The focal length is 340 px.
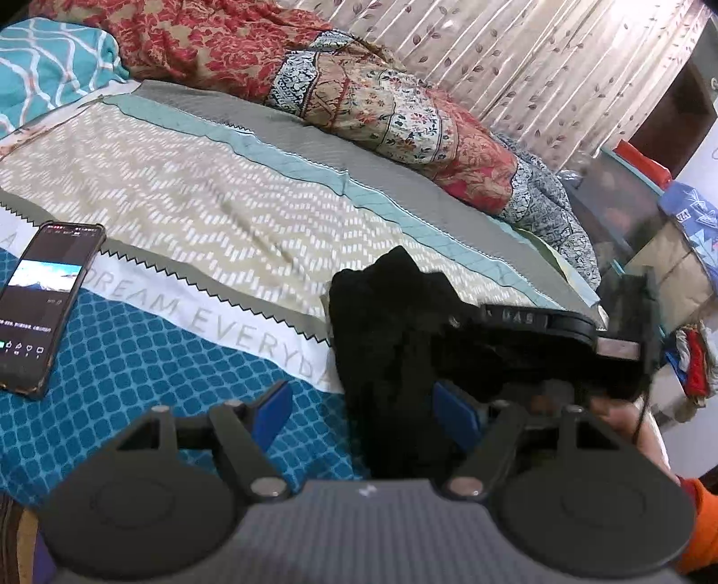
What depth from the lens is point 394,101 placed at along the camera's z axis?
648 mm

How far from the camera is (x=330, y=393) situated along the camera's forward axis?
244mm

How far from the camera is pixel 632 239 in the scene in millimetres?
961

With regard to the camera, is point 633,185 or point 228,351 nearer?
point 228,351

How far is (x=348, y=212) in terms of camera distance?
18.09 inches

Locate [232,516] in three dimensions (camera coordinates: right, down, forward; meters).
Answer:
(-0.025, 0.038, 0.049)

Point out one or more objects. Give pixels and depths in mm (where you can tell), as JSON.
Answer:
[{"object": "black pants", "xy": [395, 324]}, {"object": "phone", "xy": [40, 306]}, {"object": "bed", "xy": [188, 192], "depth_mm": 305}]

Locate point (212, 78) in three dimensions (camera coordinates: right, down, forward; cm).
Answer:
(-30.7, -45.5, 49.2)

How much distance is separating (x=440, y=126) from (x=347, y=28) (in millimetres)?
723

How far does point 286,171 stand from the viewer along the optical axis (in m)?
0.455

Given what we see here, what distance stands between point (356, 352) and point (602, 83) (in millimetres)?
1727

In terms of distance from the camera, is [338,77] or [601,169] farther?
[601,169]

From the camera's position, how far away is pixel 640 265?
0.888 m

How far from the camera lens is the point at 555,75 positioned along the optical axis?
3.361ft

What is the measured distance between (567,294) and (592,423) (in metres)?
0.861

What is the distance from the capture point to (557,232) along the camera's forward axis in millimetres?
903

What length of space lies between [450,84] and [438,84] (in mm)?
54

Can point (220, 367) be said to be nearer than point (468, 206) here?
Yes
